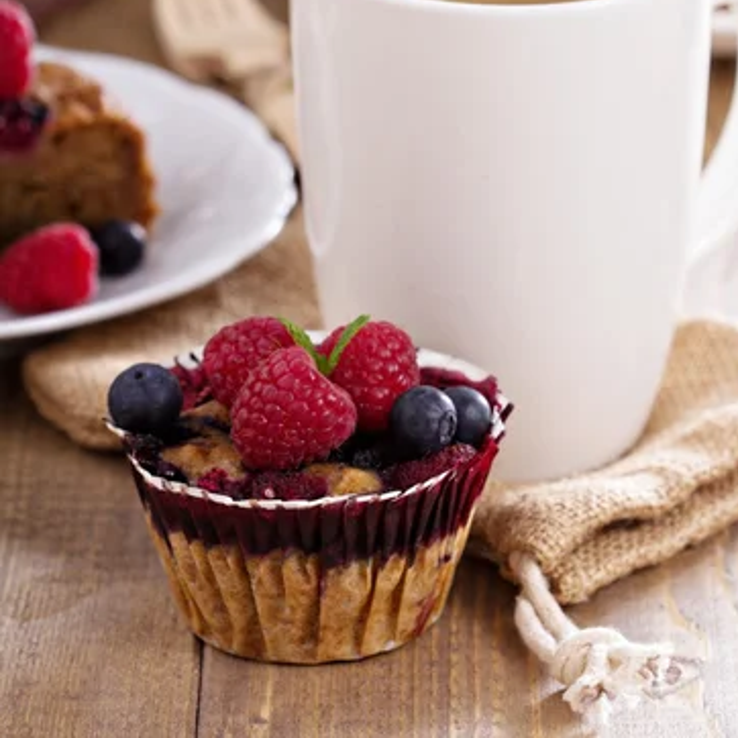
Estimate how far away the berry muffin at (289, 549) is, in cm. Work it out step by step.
Endpoints: (114, 439), (511, 408)
True size ≈ 7.5 cm
Size in pixels = sqrt((511 - 114)^2 + (439 - 408)^2) = 398 px
Focal length ≈ 3200 px
Distance = focal length * true size / size in pixels = 3200 * 7.5 / 398 = 60.3 cm
